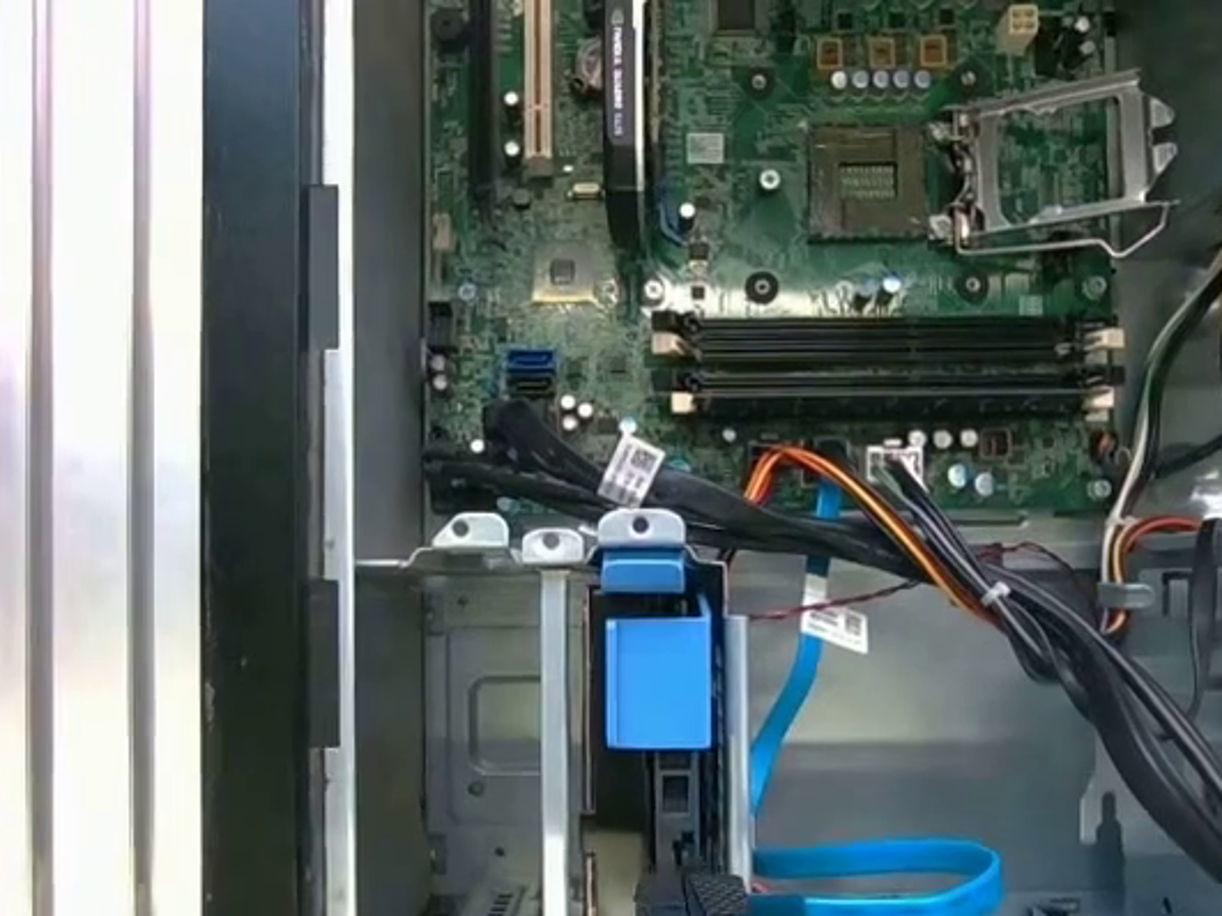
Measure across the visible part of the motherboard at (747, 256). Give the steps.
Physical size: about 24.3 cm
Edges: (429, 256), (1110, 256)
Size in the image = 1110 - 429 = 681 px
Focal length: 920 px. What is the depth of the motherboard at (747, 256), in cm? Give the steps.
Depth = focal length * physical size / size in the image = 920 * 24.3 / 681 = 32.8 cm
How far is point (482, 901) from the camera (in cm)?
31.8
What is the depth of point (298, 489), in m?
0.168
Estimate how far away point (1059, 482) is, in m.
0.323
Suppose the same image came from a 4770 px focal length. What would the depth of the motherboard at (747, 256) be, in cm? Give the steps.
Depth = focal length * physical size / size in the image = 4770 * 24.3 / 681 = 170.2 cm
